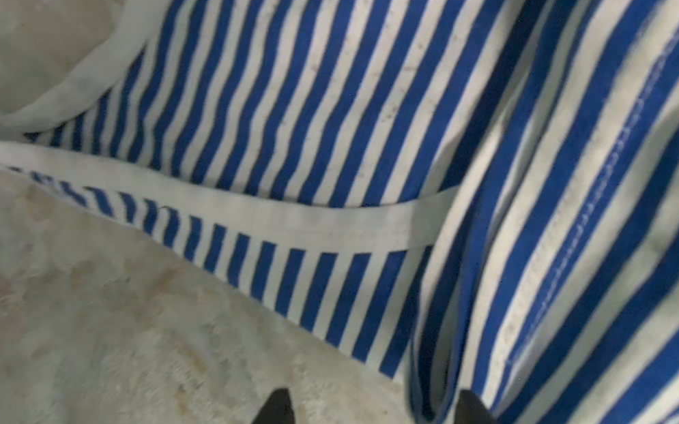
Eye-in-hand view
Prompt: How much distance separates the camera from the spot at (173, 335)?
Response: Its depth is about 18.5 cm.

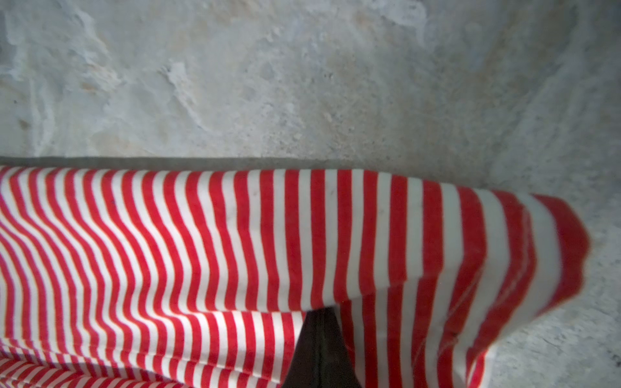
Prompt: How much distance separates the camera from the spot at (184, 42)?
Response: Its depth is about 7.6 cm.

